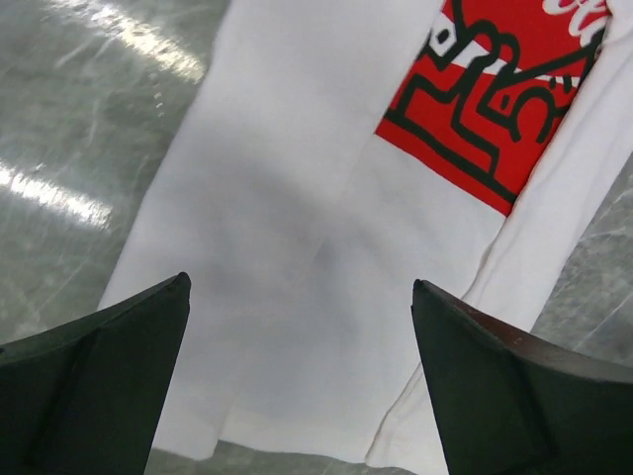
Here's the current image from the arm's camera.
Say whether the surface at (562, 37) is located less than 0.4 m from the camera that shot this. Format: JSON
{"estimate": true}

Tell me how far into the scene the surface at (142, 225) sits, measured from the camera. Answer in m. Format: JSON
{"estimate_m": 0.200}

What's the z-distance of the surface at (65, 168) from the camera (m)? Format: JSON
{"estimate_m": 0.183}

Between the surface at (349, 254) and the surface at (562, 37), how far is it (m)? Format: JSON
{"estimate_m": 0.201}

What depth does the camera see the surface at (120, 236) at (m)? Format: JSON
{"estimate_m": 0.200}

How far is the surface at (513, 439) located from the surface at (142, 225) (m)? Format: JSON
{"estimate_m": 0.186}

